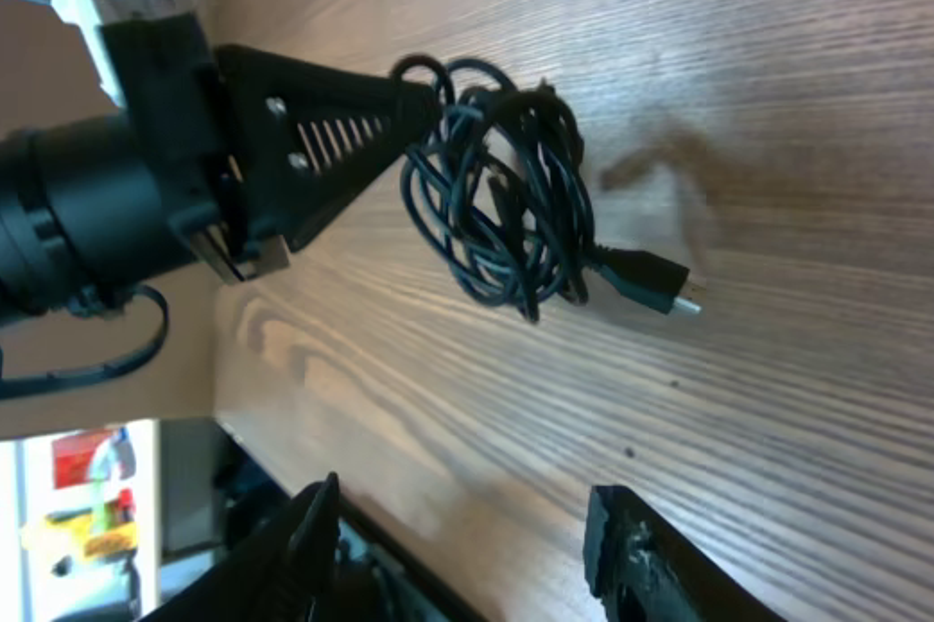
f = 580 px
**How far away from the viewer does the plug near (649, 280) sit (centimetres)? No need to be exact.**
25 cm

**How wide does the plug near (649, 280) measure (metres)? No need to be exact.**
0.02 m

